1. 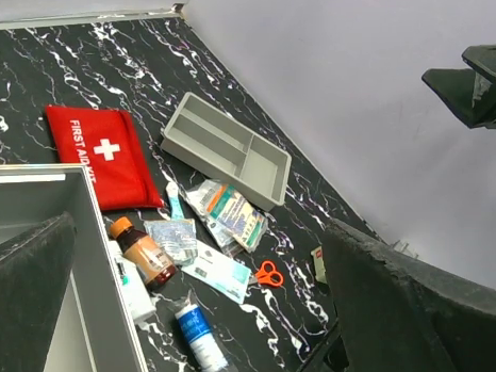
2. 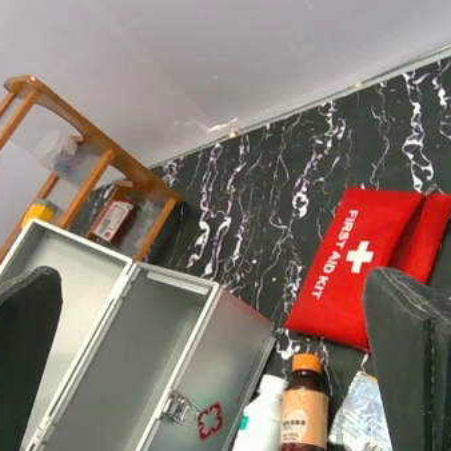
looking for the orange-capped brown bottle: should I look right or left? Right.
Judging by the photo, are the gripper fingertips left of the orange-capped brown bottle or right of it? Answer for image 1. Right.
